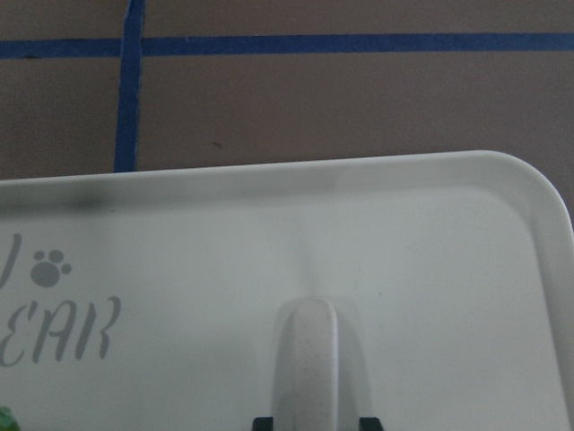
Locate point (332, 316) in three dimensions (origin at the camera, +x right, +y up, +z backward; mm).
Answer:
(18, -40, -170)

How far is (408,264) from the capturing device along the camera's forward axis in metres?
0.18

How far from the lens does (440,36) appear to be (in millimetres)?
204

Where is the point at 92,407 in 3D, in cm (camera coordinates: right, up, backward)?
(-7.5, -7.3, -16.0)

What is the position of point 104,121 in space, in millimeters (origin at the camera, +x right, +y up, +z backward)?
(-83, 44, -190)

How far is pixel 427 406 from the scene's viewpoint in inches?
6.41

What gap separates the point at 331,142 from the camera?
18.9 cm

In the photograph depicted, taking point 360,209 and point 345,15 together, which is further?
point 345,15

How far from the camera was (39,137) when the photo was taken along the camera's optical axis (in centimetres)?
18.7

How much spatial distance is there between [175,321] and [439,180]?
127mm

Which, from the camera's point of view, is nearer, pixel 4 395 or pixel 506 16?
pixel 4 395

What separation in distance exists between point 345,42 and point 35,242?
166 mm

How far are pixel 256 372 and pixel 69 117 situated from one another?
0.459 feet

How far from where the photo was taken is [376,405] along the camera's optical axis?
163mm

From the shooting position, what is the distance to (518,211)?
0.18 meters

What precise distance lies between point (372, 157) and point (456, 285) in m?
0.06

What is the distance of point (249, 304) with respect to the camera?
17.1 centimetres

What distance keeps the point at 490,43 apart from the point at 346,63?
7.2 cm

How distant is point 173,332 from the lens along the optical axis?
167 mm

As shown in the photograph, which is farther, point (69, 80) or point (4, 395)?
point (69, 80)

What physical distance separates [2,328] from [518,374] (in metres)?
0.21
